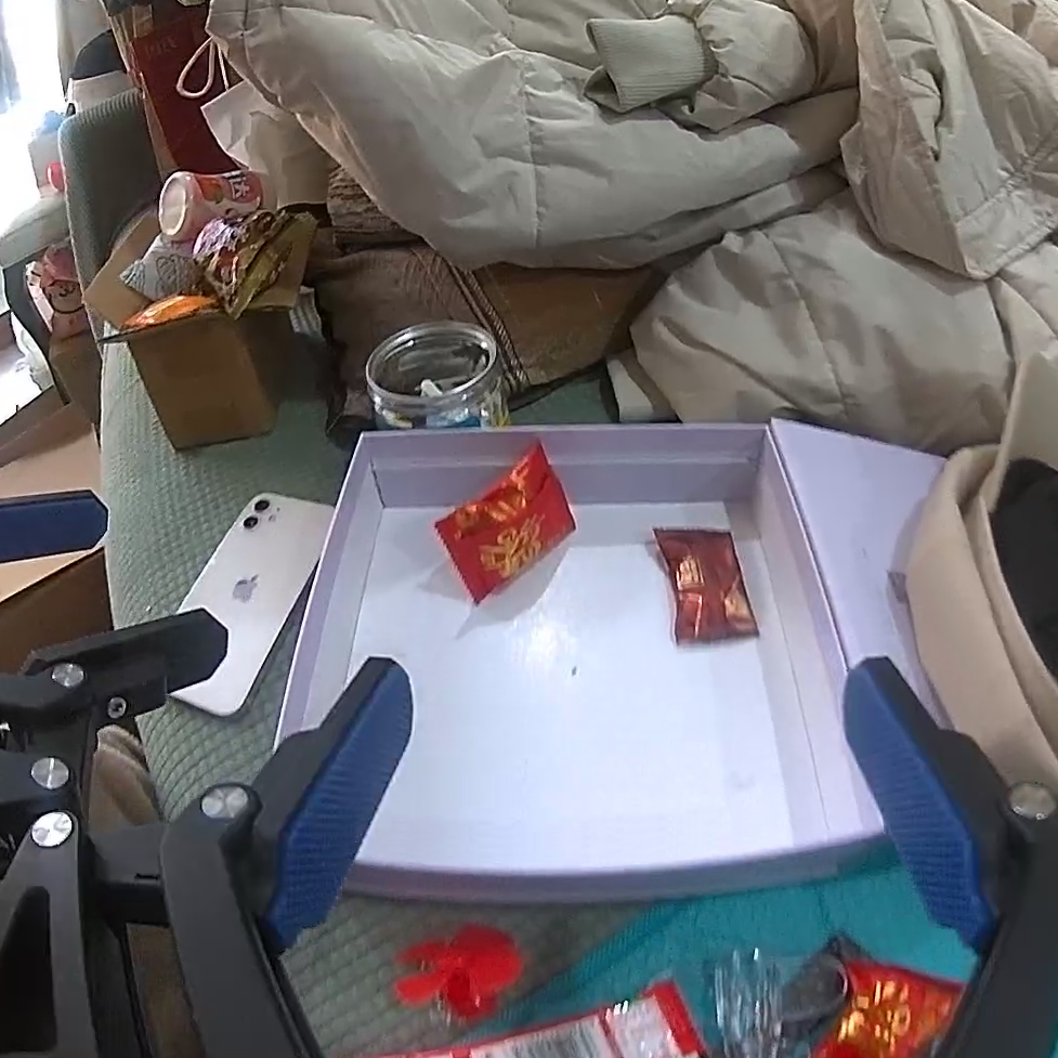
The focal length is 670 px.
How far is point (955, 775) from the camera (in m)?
0.08
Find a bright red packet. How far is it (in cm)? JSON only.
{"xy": [509, 529], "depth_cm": 31.8}
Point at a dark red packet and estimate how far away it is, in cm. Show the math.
Location: (709, 585)
Edges: (672, 590), (742, 575)
Apparent span = √((742 − 672)² + (590 − 575)²) = 72 px
Actual span ≈ 3.8 cm
Distance = focal length × actual span / apparent span = 670 × 3.8 / 72 = 35.4 cm
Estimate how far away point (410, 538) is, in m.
0.36
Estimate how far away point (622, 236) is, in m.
0.40
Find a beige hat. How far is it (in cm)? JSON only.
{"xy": [1057, 608], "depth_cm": 22.3}
